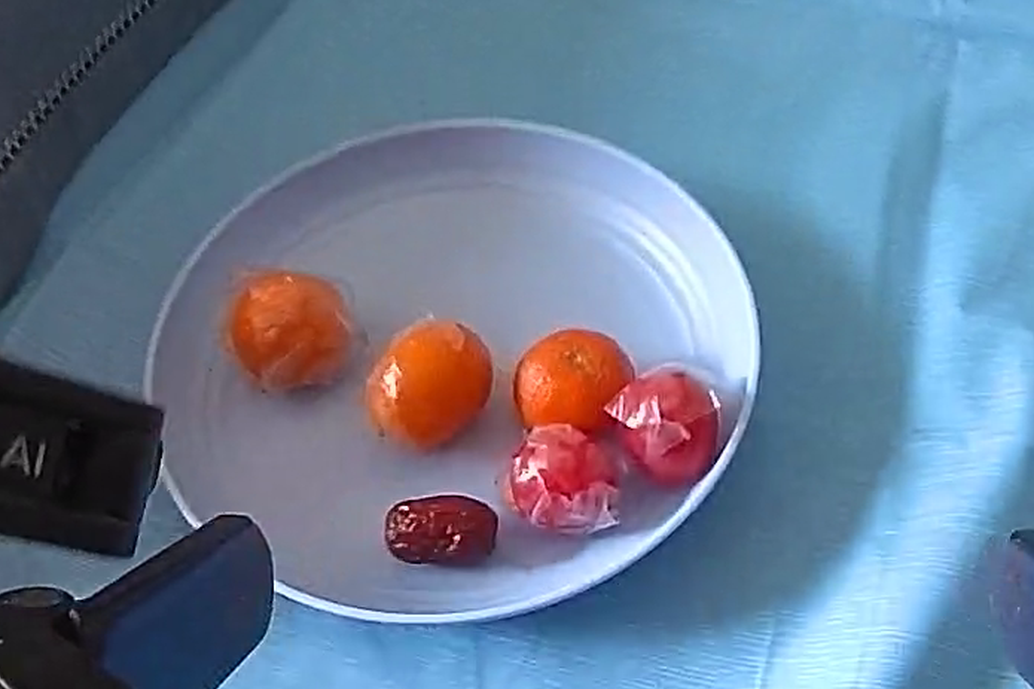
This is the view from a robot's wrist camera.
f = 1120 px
### Is a gripper opening of 100 mm wide enough to fit around the small orange citrus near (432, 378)?
yes

### The small orange citrus won't move. To reach it, does the plate near (514, 231) go up or down in the image?
down

